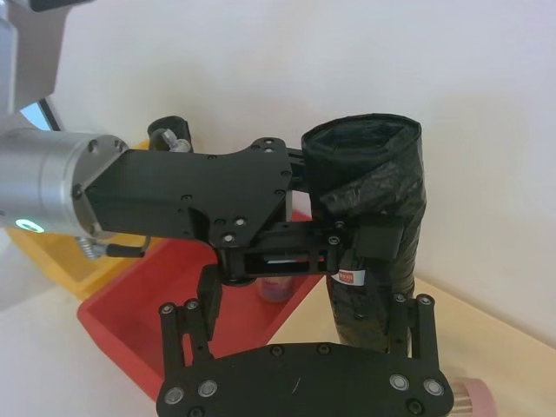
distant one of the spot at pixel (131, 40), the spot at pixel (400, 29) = The spot at pixel (131, 40)
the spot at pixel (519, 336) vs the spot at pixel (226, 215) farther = The spot at pixel (519, 336)
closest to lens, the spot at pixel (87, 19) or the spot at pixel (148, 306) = The spot at pixel (148, 306)
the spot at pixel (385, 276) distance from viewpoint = 160 millimeters
